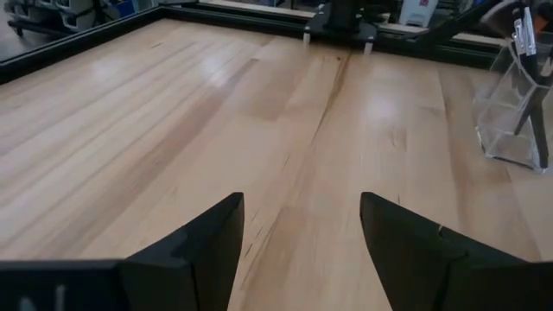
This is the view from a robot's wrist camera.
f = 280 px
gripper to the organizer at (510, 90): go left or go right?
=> For the organizer at (510, 90), it's right.
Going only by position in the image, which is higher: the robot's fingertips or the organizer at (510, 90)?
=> In the image, the organizer at (510, 90) appears higher than the robot's fingertips.
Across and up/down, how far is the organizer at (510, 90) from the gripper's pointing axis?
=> Move 211 millimeters to the right and 26 millimeters up.
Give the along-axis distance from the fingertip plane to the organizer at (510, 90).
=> The organizer at (510, 90): 176 millimeters.
